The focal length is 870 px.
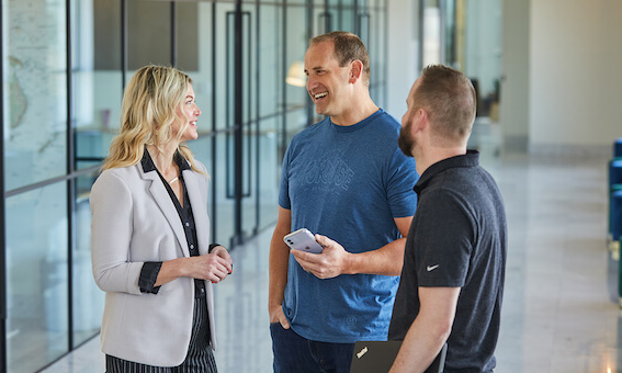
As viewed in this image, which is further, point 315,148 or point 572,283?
point 572,283

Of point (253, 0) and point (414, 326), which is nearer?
point (414, 326)

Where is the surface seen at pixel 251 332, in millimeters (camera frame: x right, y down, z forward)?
(-410, 1014, 5987)

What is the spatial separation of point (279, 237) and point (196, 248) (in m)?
0.41

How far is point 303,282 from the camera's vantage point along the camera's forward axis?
2859mm

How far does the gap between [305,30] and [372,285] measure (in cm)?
952

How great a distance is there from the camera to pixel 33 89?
5.07 m

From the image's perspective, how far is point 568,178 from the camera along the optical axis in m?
14.3

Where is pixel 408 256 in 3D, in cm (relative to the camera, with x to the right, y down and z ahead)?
(23, 17, 208)

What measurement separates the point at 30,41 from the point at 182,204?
2734 millimetres

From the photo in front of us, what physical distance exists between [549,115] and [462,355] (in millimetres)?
16242

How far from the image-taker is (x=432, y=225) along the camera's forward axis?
6.53 ft

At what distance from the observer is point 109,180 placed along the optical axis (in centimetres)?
256

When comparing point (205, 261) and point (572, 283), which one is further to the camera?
point (572, 283)

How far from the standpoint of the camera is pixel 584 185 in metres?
13.5

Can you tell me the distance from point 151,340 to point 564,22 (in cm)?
1619

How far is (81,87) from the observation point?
5737 millimetres

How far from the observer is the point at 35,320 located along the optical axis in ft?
17.2

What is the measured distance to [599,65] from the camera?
1735cm

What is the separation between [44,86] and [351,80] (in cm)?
294

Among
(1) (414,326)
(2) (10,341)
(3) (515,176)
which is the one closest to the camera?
(1) (414,326)

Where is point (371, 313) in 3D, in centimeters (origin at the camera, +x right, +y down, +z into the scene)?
(20, 41, 280)

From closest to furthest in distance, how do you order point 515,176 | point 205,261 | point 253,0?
1. point 205,261
2. point 253,0
3. point 515,176
